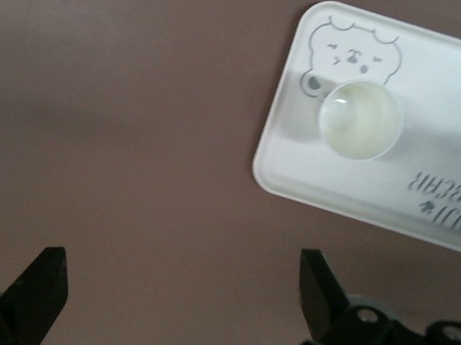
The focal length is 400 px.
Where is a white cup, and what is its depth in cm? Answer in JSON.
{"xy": [361, 116], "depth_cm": 44.5}
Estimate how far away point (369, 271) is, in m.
0.470
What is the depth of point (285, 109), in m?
0.448
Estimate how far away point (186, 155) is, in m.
0.466
